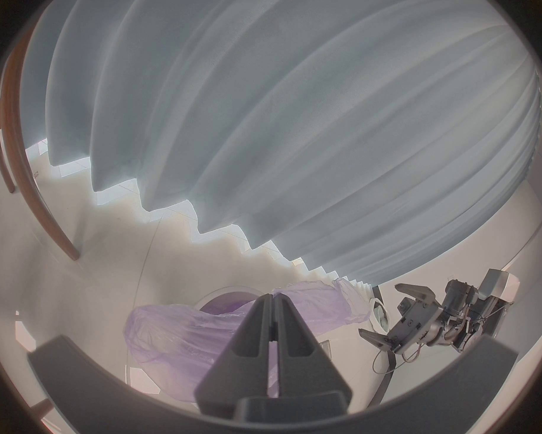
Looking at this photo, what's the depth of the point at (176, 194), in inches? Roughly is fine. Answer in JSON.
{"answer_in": 15}

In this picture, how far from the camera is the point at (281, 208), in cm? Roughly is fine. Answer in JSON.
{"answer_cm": 45}

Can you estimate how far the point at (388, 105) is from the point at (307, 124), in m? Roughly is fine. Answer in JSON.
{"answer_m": 0.20}

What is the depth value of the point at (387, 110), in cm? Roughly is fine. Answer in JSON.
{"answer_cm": 24}

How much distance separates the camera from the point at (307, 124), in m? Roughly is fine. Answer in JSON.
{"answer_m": 0.24}

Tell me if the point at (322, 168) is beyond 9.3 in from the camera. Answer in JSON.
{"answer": true}

